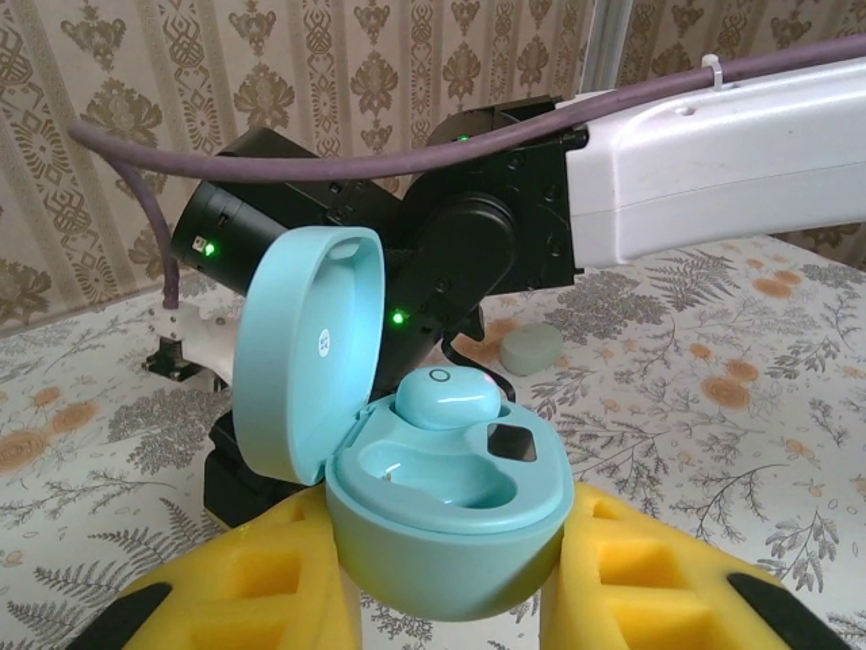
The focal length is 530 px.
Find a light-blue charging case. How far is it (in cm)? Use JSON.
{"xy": [449, 524], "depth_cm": 6.7}
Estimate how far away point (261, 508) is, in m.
0.275
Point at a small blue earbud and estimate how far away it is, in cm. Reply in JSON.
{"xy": [440, 398], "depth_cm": 9.8}
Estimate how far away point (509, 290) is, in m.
0.211
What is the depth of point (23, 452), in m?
0.377
